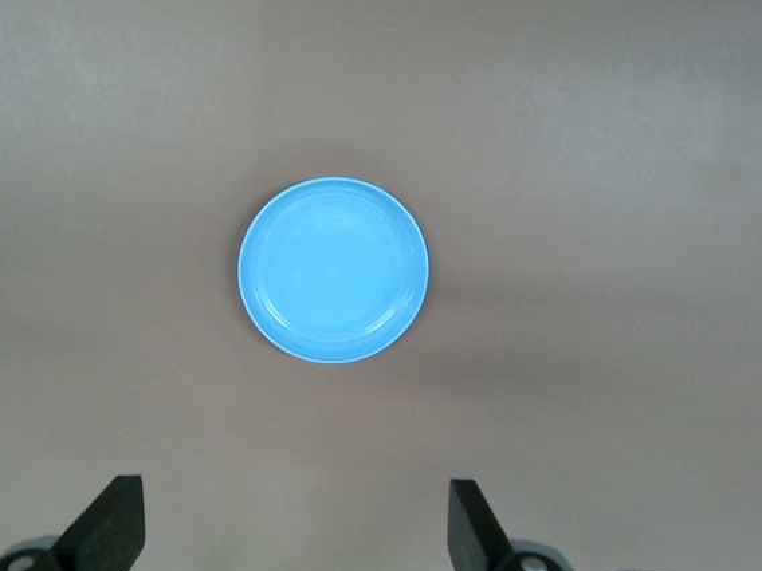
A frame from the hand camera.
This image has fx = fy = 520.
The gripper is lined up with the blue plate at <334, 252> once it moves 1.3 cm right and 6.5 cm up.
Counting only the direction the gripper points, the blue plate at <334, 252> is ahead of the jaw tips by 39.7 cm.
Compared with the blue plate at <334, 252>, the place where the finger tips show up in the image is lower.
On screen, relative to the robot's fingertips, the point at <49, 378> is higher.
